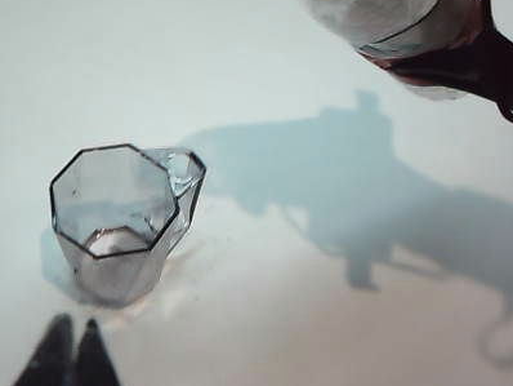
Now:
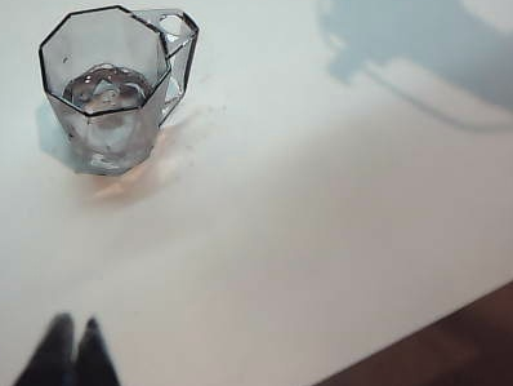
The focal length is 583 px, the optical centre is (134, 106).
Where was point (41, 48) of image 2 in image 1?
[52, 184]
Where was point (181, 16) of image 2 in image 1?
[188, 154]
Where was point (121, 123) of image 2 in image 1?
[129, 263]
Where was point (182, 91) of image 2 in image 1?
[187, 223]
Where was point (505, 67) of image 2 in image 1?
[501, 206]
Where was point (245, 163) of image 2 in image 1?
[249, 299]
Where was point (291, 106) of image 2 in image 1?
[294, 239]
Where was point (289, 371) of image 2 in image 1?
out of view
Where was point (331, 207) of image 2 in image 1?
[337, 350]
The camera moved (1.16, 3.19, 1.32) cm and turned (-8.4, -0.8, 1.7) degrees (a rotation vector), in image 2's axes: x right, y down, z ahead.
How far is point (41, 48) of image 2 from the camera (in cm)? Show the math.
Same point in image 1: (52, 184)
Lens distortion: small
Without the rotation = (52, 184) rotated by (8.4, 0.8, -1.7) degrees = (62, 100)
Parallax in y = 100 − 48 = 52 px
Pixels from centre = 100 − 106 = -6 px
Depth = (focal length × move down − pixels from centre × move ahead) / parallax = (583 × 3.19 − (-6) × 1.32) / 52 = (1859.77 − (-7.92)) / 52 = 1867.69 / 52 = 35.9 cm
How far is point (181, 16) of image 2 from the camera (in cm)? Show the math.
Same point in image 1: (188, 154)
Lens distortion: small
Without the rotation = (188, 154) rotated by (8.4, 0.8, -1.7) degrees = (196, 67)
Parallax in y = 67 − 16 = 51 px
Pixels from centre = 67 − 106 = -39 px
Depth = (focal length × move down − pixels from centre × move ahead) / parallax = (583 × 3.19 − (-39) × 1.32) / 51 = (1859.77 − (-51.48)) / 51 = 1911.25 / 51 = 37.5 cm
